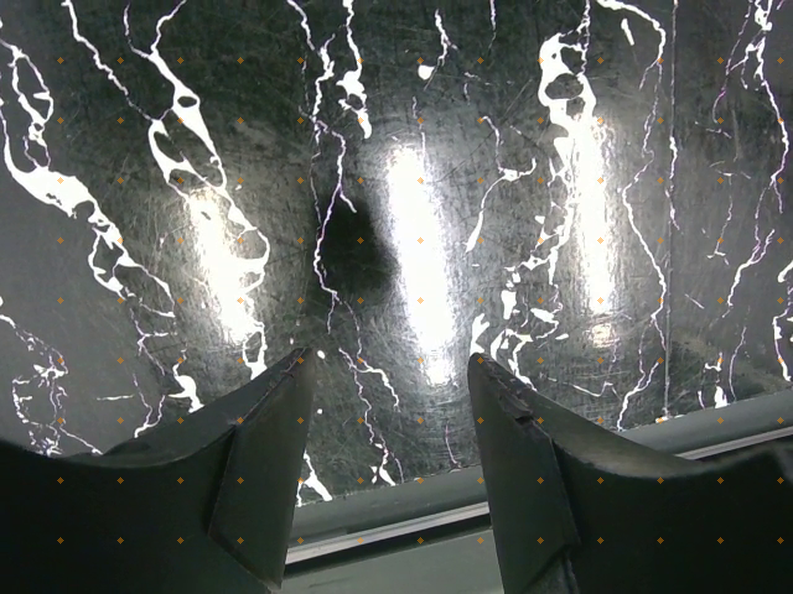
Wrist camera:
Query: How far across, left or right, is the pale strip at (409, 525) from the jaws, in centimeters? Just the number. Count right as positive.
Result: 0.8
